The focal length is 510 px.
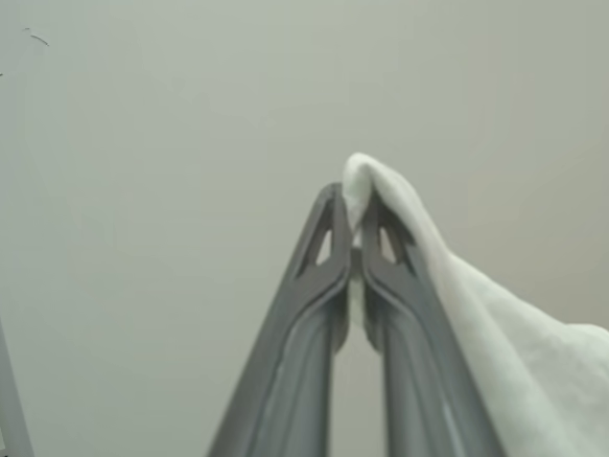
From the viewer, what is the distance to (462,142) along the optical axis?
0.57 meters

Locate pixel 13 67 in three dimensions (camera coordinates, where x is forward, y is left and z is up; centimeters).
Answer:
(59.3, 34.2, 19.0)

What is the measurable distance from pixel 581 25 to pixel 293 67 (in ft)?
1.12

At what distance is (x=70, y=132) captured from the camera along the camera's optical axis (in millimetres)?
594

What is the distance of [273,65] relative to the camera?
574 millimetres

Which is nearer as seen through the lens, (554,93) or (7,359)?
(554,93)

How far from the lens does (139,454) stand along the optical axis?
0.61m

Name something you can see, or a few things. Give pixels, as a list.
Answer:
- white sleeve (502, 327)

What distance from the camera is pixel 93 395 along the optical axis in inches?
24.06

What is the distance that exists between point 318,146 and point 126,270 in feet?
0.85

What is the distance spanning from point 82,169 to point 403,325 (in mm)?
594

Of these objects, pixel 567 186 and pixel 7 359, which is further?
pixel 7 359

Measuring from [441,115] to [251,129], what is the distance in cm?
21.9

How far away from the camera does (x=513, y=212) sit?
0.57 metres

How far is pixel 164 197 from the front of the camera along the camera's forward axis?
1.943 feet

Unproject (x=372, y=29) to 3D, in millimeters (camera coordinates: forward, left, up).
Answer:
(564, -79, 231)

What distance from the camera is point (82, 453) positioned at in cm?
61.5
